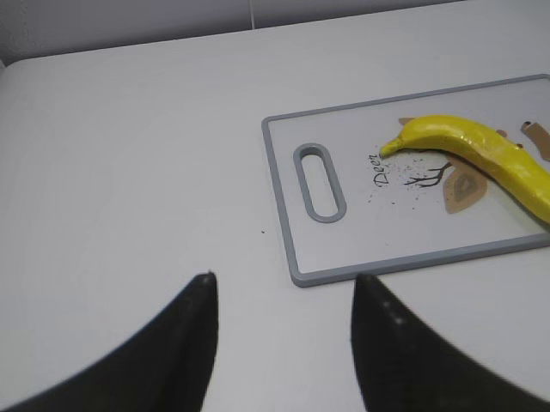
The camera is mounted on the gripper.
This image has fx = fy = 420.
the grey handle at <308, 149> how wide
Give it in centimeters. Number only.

4.0

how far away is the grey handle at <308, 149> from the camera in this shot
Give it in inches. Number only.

18.8

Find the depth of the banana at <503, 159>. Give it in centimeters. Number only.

40.8

